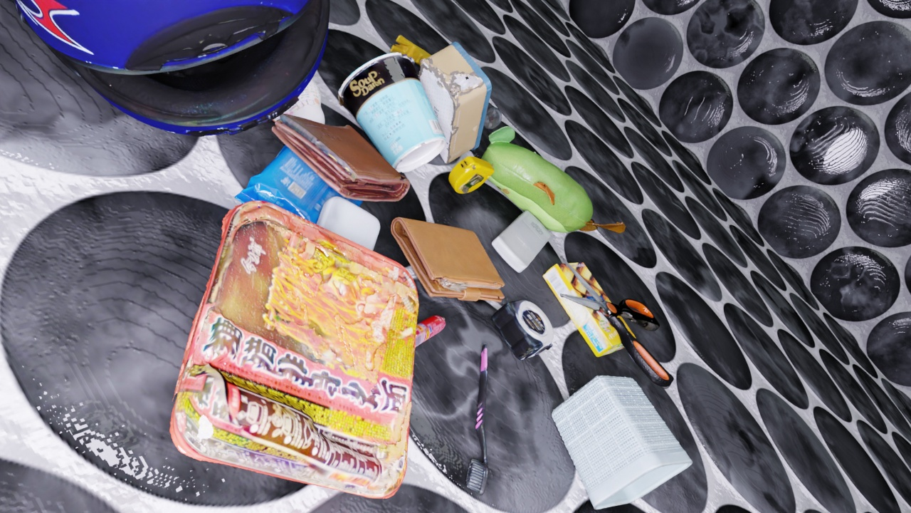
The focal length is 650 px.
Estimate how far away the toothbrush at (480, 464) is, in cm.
63.0
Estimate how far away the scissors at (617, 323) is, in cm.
90.4
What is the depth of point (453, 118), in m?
1.052
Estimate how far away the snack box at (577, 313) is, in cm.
93.2
